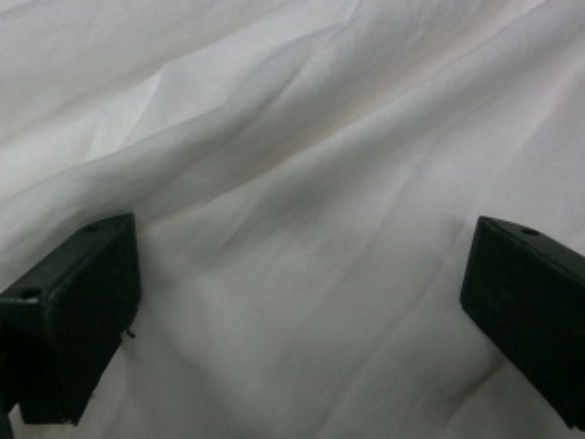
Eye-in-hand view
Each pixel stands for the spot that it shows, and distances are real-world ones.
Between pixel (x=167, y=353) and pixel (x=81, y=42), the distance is 4.7 inches.
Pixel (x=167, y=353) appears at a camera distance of 4.0 inches.
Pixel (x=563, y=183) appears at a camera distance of 5.4 inches.
